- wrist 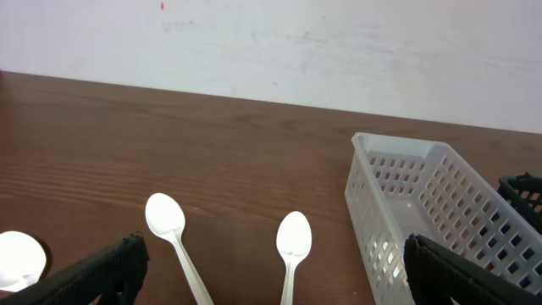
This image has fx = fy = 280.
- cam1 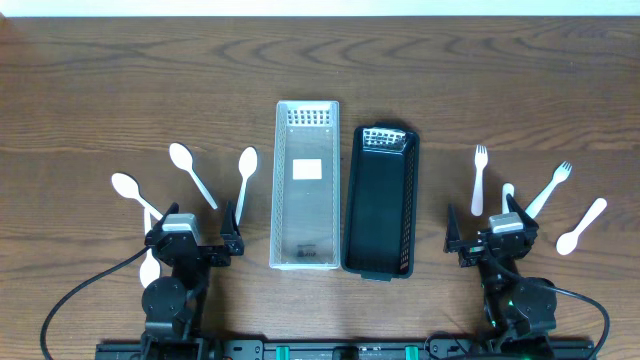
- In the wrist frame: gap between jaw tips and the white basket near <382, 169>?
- 30.3 centimeters
